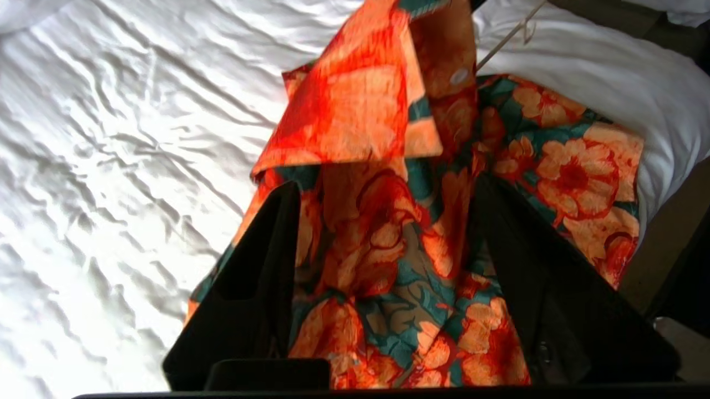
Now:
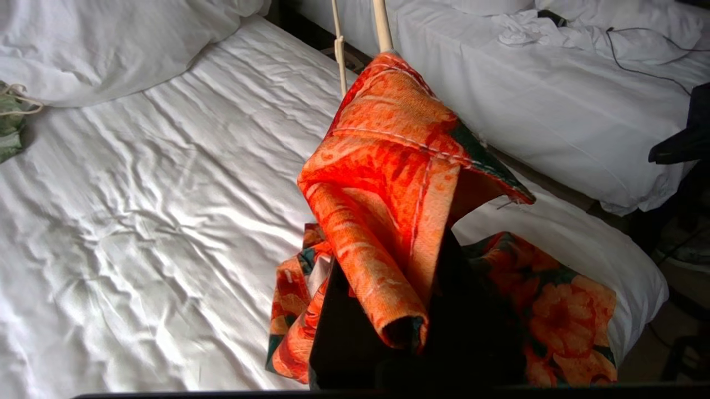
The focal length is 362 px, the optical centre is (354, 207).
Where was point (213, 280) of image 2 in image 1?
[200, 195]
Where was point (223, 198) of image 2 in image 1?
[194, 104]
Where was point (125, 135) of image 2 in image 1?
[80, 51]
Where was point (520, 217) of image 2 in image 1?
[532, 59]
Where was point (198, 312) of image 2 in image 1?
[192, 229]
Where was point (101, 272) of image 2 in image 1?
[97, 204]
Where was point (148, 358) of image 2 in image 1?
[157, 276]
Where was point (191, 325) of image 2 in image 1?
[188, 241]
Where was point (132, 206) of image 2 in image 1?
[108, 131]
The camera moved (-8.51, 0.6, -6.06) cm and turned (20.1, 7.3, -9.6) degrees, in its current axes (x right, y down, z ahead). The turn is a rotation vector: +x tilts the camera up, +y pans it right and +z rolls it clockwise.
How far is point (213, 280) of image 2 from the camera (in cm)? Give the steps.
In image 1: (200, 195)
Lens distortion: small
With the camera's turn undone = (200, 195) rotated by (-20.1, -7.3, 9.6) degrees = (128, 296)
Shift in x = 128 − 213 = -85 px
Pixels from centre = 128 − 354 = -226 px
Depth = (focal length × move right − pixels from centre × move ahead) ÷ shift = (362 × (-8.51) − (-226) × (-6.06)) ÷ (-85) = (-3080.62 − 1369.56) ÷ (-85) = -4450.18 ÷ (-85) = 52.4 cm
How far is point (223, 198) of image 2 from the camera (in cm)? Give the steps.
In image 1: (194, 104)
Lens distortion: small
With the camera's turn undone = (194, 104) rotated by (-20.1, -7.3, 9.6) degrees = (155, 202)
Shift in x = 155 − 223 = -68 px
Pixels from centre = 155 − 354 = -199 px
Depth = (focal length × move right − pixels from centre × move ahead) ÷ shift = (362 × (-8.51) − (-199) × (-6.06)) ÷ (-68) = (-3080.62 − 1205.94) ÷ (-68) = -4286.56 ÷ (-68) = 63.0 cm
